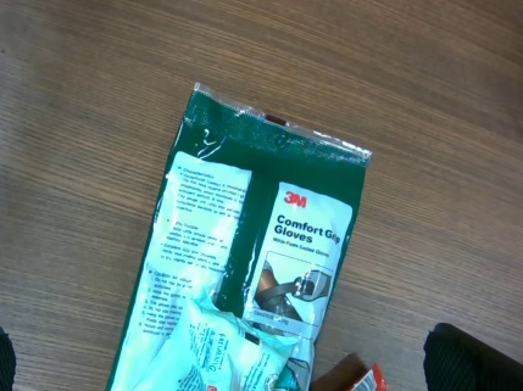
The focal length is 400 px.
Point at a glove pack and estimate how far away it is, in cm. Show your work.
Location: (255, 233)
Endpoints: (144, 253), (327, 302)
Size in the image = sqrt((327 - 144)**2 + (302 - 253)**2) = 189 px
True size ~ 12.3 cm
Distance from the camera = focal length * true size / size in the image = 400 * 12.3 / 189 = 26.0 cm
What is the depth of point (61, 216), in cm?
24.9
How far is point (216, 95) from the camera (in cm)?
27.5
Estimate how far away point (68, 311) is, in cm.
24.5
